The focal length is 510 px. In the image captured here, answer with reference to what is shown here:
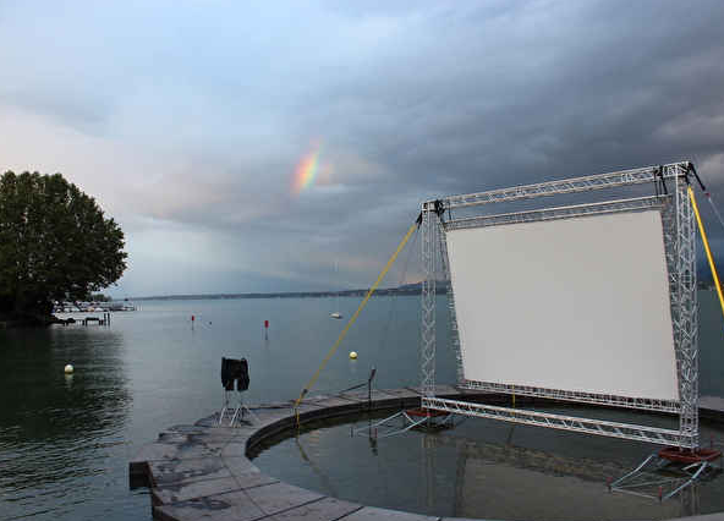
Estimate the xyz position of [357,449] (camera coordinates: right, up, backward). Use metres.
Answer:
(-0.11, -5.22, -14.00)

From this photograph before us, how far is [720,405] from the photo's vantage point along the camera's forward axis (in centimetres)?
1643

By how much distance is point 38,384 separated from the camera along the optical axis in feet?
89.3

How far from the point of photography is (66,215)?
6862 centimetres

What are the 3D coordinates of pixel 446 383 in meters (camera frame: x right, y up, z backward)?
(4.70, -6.79, -27.97)

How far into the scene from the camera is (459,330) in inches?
672

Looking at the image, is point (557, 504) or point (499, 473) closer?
point (557, 504)

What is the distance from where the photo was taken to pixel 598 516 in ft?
30.7

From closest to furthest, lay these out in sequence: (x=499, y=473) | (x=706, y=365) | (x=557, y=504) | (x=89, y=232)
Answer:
(x=557, y=504) → (x=499, y=473) → (x=706, y=365) → (x=89, y=232)

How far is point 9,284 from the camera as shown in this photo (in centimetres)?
6301

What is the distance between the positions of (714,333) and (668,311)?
53.3 metres

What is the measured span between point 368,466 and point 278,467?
7.44 feet

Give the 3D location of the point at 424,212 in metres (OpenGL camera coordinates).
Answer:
(2.09, 1.60, -16.84)

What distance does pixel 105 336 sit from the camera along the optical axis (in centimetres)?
6218

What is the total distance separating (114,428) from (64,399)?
24.2ft

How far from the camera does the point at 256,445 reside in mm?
14252

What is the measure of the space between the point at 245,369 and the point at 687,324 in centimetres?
1200

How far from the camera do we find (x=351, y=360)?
4036 centimetres

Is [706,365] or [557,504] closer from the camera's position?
[557,504]

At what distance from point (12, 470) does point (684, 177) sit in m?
18.0

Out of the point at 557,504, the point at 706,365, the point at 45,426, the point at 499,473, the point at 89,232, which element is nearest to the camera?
the point at 557,504

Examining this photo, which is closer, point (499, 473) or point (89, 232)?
point (499, 473)

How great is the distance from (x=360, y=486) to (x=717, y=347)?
4517 cm
